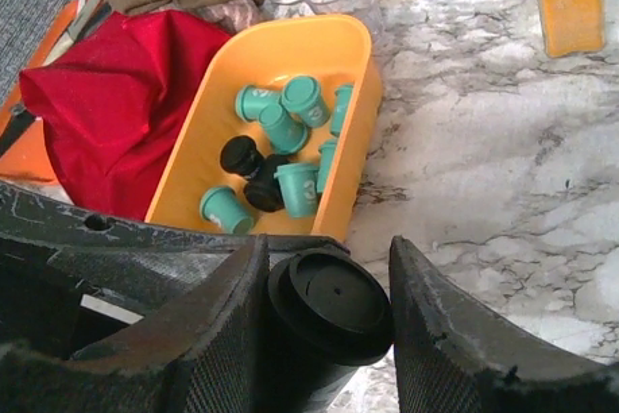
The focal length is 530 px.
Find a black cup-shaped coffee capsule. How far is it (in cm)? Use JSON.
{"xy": [243, 159], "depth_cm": 44.4}
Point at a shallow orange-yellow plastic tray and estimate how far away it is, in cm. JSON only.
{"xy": [327, 49], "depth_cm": 48.0}
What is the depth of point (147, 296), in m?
0.173
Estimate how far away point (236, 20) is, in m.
0.562
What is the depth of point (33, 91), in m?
0.564
